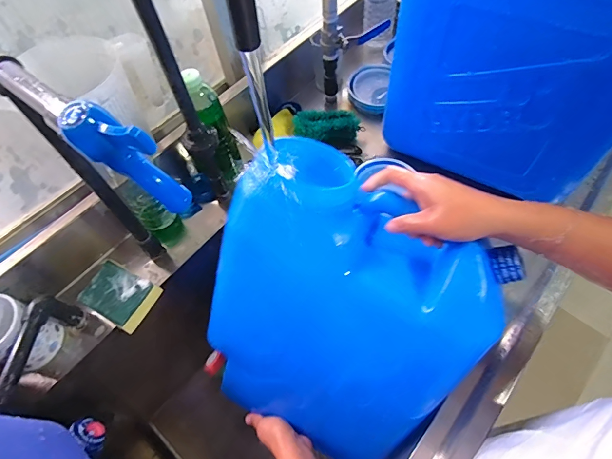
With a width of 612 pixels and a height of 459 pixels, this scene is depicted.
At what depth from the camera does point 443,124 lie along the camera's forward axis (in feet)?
1.839

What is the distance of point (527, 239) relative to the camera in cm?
35.1

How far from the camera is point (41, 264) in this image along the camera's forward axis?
1.836ft

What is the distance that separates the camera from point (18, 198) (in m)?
0.623

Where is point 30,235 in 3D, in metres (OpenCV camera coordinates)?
(-0.466, 0.010, 0.644)

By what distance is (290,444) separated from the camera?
1.648 ft

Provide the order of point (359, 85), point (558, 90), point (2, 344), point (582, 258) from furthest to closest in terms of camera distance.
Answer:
point (359, 85), point (2, 344), point (558, 90), point (582, 258)

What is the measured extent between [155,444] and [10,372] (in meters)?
0.433

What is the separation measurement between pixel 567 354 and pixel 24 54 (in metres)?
1.753

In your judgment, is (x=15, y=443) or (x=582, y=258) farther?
(x=582, y=258)

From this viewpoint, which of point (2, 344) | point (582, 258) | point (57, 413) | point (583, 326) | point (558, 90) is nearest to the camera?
point (582, 258)

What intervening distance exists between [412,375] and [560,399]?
4.464 feet

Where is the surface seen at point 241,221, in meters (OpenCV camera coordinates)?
(-0.070, -0.009, 0.413)

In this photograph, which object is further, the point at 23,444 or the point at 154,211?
the point at 154,211

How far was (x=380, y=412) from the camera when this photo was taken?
47.1 centimetres

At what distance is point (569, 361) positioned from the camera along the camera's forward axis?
1380 millimetres

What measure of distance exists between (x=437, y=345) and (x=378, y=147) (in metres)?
0.429

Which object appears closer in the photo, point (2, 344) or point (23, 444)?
point (23, 444)

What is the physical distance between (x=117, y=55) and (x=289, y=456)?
1.925 ft

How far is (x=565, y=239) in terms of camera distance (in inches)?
13.41

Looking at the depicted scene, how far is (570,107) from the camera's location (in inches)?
17.85

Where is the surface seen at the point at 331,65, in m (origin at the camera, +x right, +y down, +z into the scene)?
(0.048, -0.312, 0.713)

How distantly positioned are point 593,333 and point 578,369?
0.507ft
